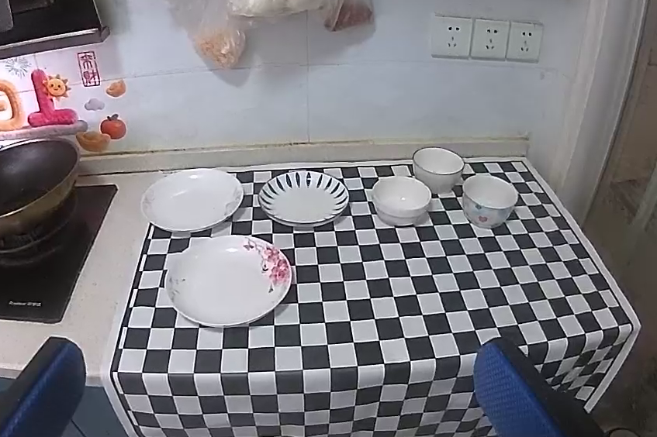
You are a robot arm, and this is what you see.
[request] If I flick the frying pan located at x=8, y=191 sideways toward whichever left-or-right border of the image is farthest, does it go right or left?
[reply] right
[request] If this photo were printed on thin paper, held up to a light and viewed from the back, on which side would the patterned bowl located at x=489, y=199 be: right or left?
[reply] left
